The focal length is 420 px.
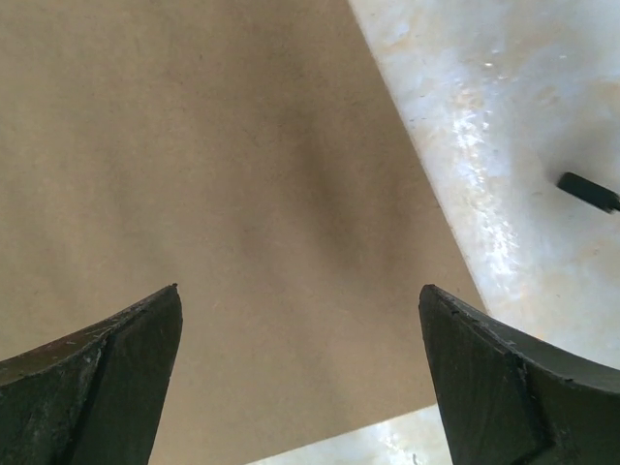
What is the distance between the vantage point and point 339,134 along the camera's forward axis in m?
0.181

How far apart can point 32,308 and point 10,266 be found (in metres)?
0.025

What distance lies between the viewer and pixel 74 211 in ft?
0.681

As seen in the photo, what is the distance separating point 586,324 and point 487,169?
0.087 m

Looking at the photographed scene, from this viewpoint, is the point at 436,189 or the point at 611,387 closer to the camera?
the point at 611,387

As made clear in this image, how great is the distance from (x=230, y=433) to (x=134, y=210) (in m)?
0.134

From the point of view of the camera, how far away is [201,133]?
0.618ft

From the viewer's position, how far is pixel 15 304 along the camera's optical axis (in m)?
0.229

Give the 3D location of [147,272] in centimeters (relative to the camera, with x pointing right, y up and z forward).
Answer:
(-8.2, -2.0, 21.2)

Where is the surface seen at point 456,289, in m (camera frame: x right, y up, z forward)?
(0.068, -0.026, 0.192)

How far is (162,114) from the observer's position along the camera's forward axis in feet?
0.618

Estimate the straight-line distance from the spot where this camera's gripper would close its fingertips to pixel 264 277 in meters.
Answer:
0.058

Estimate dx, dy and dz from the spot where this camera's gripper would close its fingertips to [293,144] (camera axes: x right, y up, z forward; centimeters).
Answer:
(-0.4, 6.0, 3.6)

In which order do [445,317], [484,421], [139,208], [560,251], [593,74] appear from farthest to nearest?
1. [139,208]
2. [560,251]
3. [593,74]
4. [445,317]
5. [484,421]

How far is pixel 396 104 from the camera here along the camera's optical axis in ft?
0.572

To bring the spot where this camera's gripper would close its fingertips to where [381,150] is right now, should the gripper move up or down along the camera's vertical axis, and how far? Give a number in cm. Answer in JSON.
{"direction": "up", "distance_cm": 5.7}

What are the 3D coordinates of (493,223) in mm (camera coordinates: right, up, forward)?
(80, 4, 182)

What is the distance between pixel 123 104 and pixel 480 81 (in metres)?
0.155

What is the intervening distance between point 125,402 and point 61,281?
148 mm

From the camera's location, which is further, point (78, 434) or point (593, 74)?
point (593, 74)

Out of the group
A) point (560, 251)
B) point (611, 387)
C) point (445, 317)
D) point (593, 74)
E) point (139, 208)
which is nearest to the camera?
point (611, 387)

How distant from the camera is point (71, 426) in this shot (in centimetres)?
7.8

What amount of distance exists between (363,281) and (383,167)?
0.177 feet

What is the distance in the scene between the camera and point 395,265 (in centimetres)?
19.3

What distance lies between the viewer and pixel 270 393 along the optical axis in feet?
0.729

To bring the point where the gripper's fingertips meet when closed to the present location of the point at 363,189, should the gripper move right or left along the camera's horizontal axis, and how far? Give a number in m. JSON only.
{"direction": "right", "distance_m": 0.027}

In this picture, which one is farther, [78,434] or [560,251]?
[560,251]
